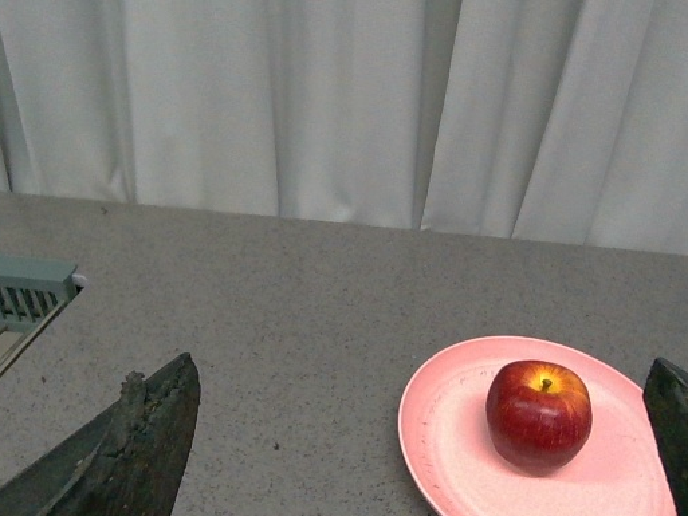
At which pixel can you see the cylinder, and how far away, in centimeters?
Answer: I can't see the cylinder here.
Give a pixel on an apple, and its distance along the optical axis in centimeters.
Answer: (539, 413), 36.8 cm
